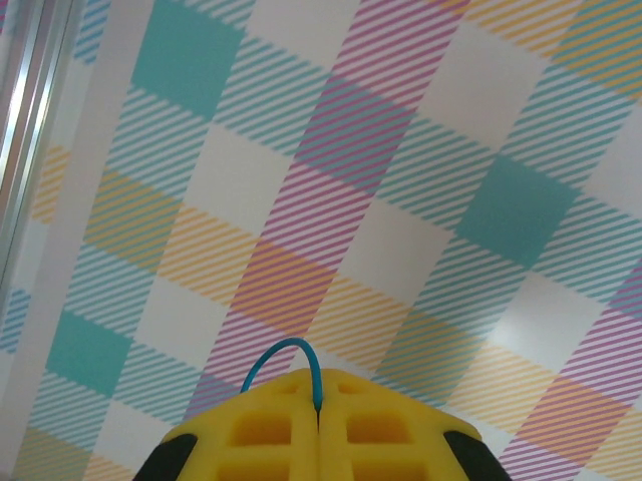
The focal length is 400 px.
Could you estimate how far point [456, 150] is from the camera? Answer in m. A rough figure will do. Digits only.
0.37
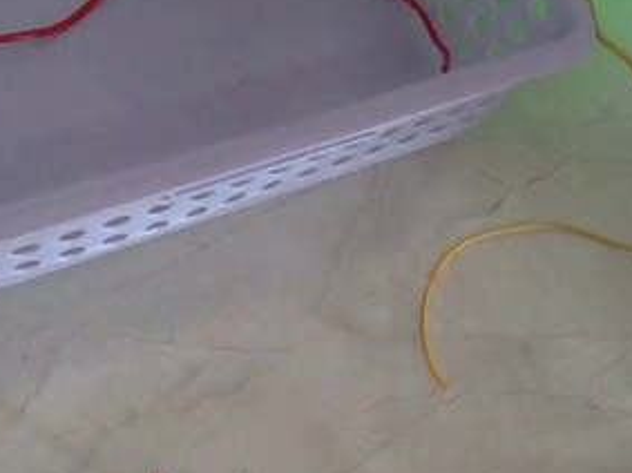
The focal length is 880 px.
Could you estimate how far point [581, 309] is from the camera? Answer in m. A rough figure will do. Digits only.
0.36
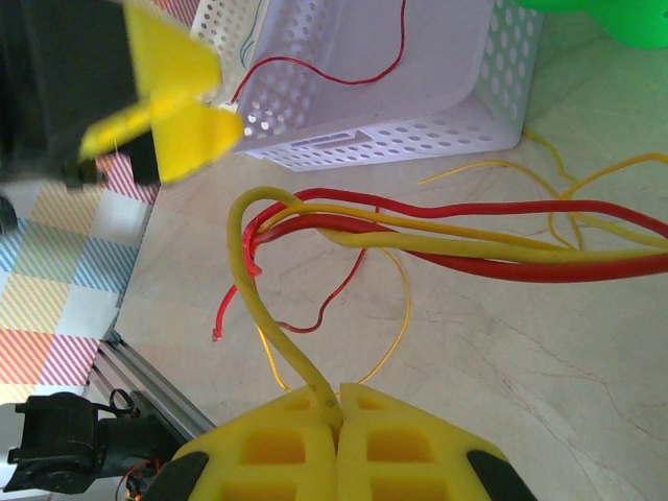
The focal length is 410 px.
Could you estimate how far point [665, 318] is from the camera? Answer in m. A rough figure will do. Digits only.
0.19
